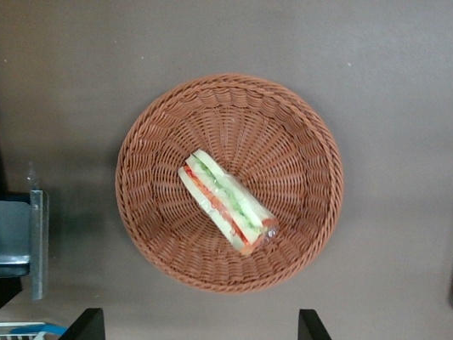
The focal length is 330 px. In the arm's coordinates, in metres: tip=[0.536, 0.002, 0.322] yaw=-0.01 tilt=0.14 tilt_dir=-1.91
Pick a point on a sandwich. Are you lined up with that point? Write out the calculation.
Sandwich: at (228, 202)
Where the gripper would land: (226, 192)
Offset right in the picture ≈ 0.002 m
Offset up in the picture ≈ -0.010 m
Picture right, in the arm's axes = (cos(yaw), sin(yaw)) = (cos(-0.01), sin(-0.01)) = (1.000, -0.010)
Picture up, in the arm's axes = (-sin(yaw), cos(yaw)) = (0.010, 1.000)
Move = offset right × picture right + offset up × picture up = 0.002 × (1.000, -0.010) + (-0.010) × (0.010, 1.000) = (0.002, -0.010) m
Goal = tip + move = (0.536, 0.002) + (0.002, -0.010) = (0.538, -0.008) m
Length of the move = √(0.002² + (-0.010)²) = 0.010 m
Lined up (within 0.02 m)? 0.010 < 0.02, so yes
